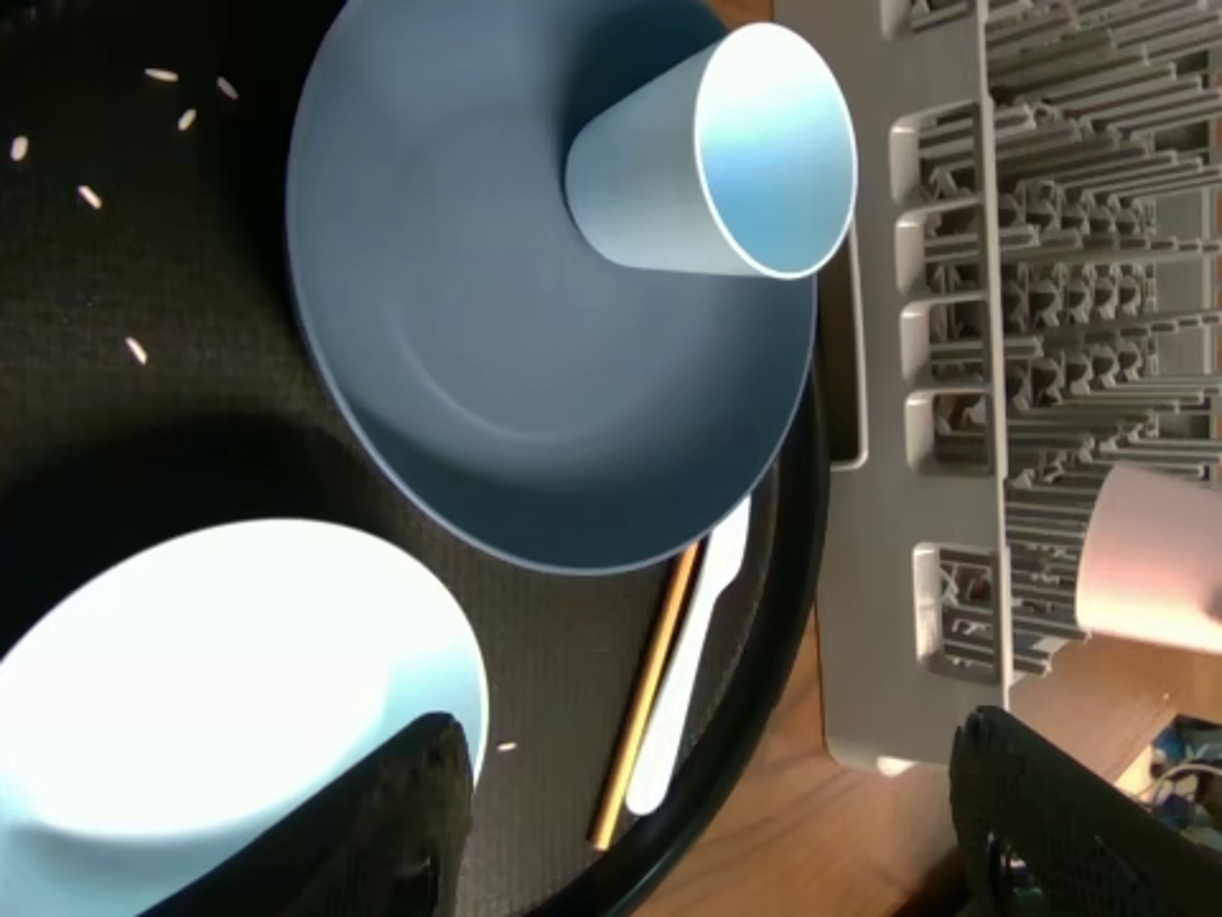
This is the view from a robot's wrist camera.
Query: Is the round tray at <115, 419> or is the light-blue cup at <754, 212> the farther one from the camera?
Result: light-blue cup
Query: What's the actual width across the light-blue cup at <754, 212>, in inches?
Result: 4
Query: Distance from the round tray at <115, 419> to the light-blue cup at <754, 212>, in inches?
Result: 8
